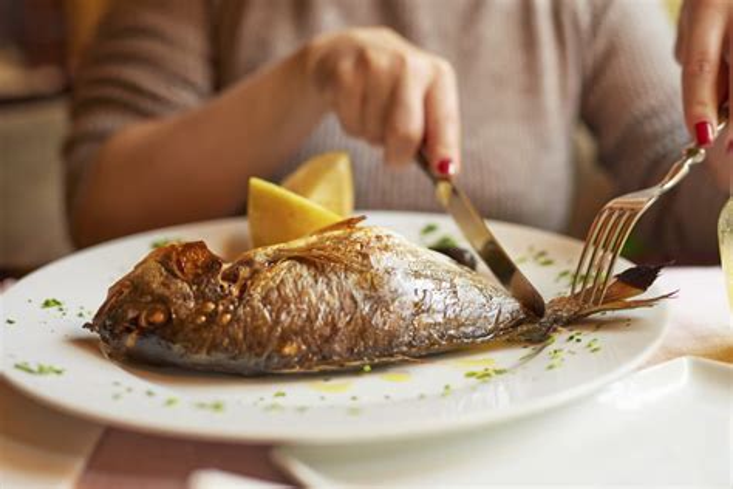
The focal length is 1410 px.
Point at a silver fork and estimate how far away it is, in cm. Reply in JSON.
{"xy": [623, 223], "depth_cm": 65.4}
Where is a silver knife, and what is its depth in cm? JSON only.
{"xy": [484, 240], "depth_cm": 72.3}
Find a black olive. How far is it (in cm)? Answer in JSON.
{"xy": [458, 256], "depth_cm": 69.6}
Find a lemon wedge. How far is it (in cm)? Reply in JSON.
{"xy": [282, 214], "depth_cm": 71.4}
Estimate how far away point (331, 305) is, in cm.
59.9
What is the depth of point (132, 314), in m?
0.594
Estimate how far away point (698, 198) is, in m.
0.905
